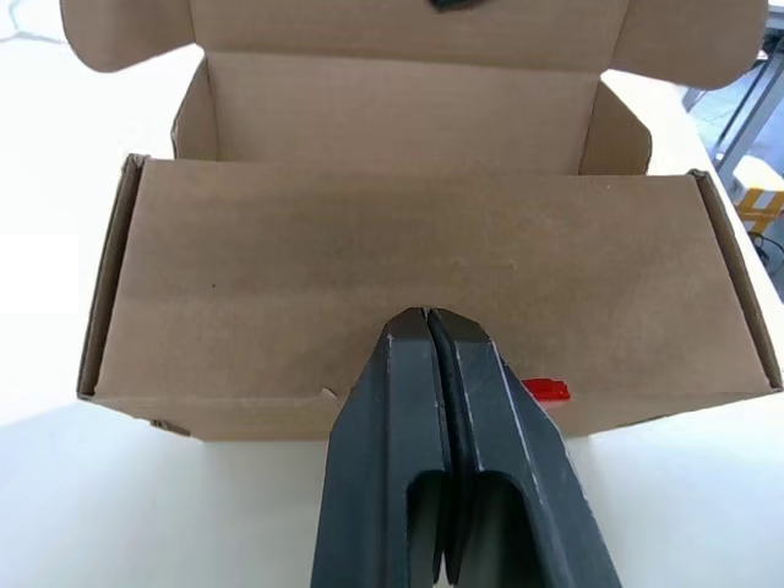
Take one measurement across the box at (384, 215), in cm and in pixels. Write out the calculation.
Actual size ≈ 15.2 cm
Edges: (111, 220), (721, 211)
Size in the image = sqrt((721 - 111)^2 + (220 - 211)^2) = 610 px
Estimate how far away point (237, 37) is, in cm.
18.9
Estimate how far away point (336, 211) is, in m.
0.112
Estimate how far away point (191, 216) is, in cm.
11.0
